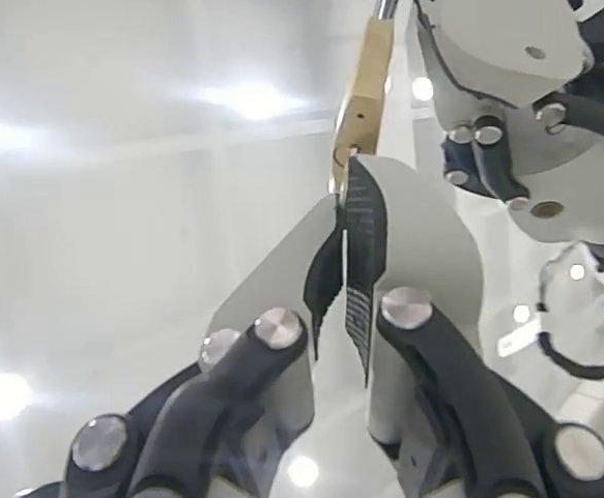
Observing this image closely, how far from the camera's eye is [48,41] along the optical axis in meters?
2.390

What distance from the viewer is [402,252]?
0.361 ft

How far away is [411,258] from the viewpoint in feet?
0.360

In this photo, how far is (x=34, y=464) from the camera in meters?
2.560

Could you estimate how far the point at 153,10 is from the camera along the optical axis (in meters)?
2.729

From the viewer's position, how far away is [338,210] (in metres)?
0.136

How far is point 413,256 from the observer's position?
0.110 meters

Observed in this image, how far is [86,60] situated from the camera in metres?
2.505
